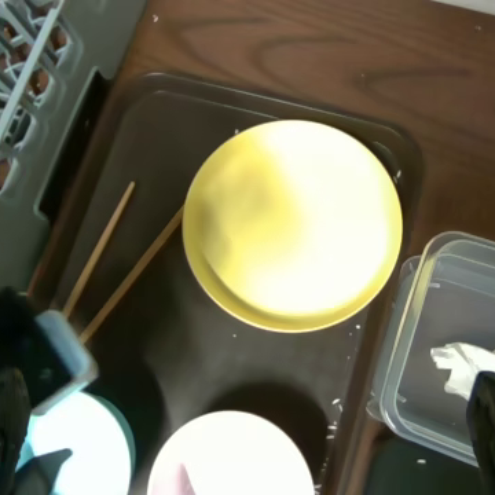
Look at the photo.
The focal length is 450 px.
how much do we shift the wrist sideways to center the fingers on the yellow plate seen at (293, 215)
Measure in centimetres.

4.3cm right.

12cm forward along the gripper axis — would that still leave it short of the yellow plate?

Yes.

